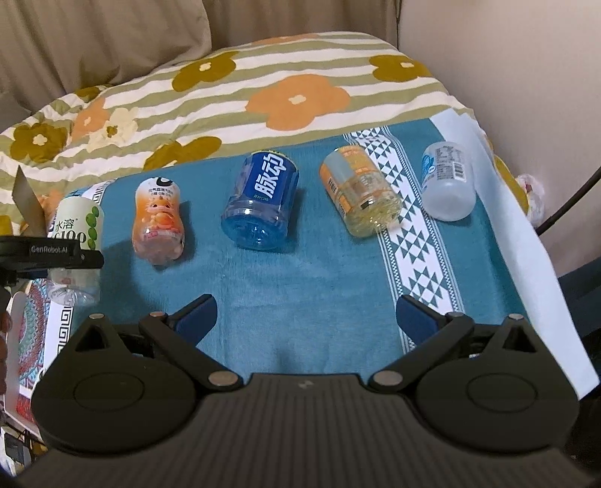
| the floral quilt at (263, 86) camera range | 79cm |
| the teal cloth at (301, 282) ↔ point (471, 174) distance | 21cm |
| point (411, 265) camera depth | 27cm |
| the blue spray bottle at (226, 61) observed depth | Not in the image |
